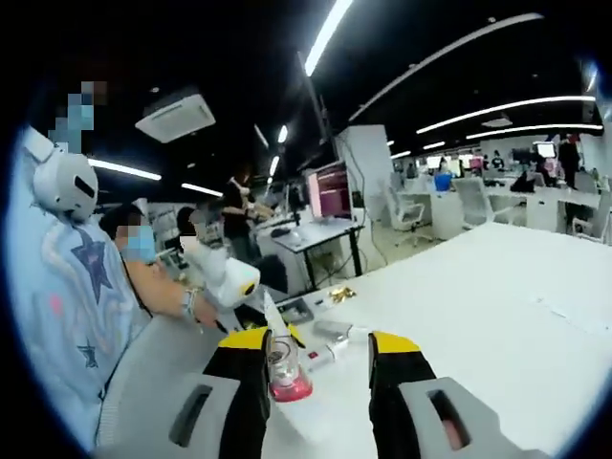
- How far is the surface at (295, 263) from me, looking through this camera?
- ~196.3 cm
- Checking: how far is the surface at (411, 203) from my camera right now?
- ~290.7 cm
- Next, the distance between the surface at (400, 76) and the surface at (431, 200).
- ~209.6 cm
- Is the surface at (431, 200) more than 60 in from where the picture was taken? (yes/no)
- yes
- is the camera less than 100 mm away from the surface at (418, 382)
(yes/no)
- yes
